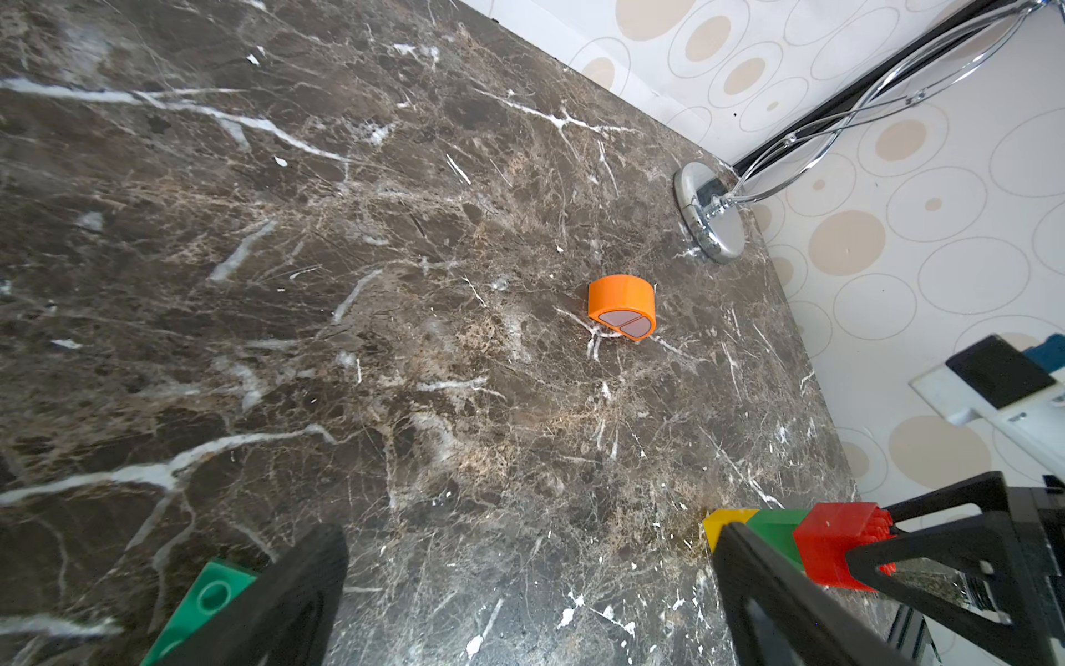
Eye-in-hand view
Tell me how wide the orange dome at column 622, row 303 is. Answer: Roughly 56 millimetres
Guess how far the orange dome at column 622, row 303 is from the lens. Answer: Roughly 309 millimetres
